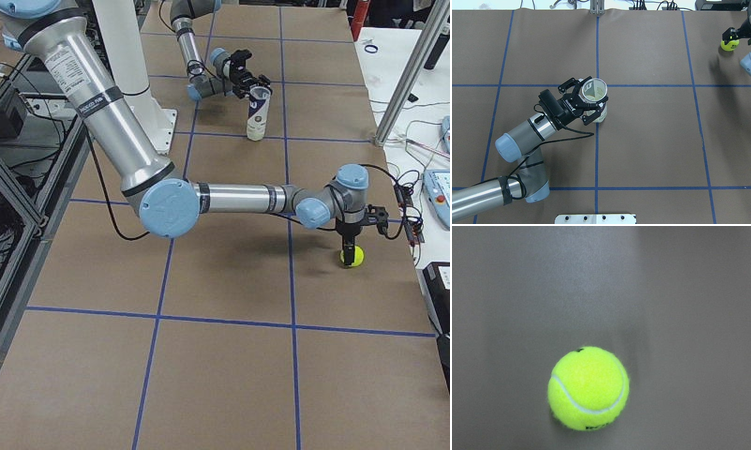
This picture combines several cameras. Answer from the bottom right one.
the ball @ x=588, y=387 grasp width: 6.4cm.
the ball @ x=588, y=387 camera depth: 15.3cm.
